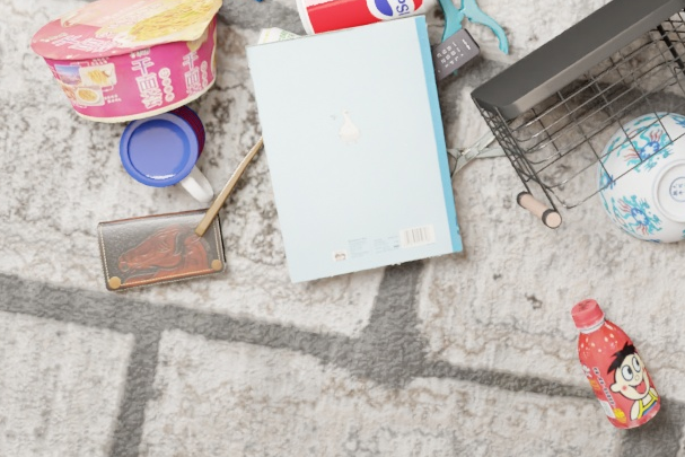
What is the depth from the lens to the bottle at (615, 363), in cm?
111.7
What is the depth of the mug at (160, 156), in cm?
103.5
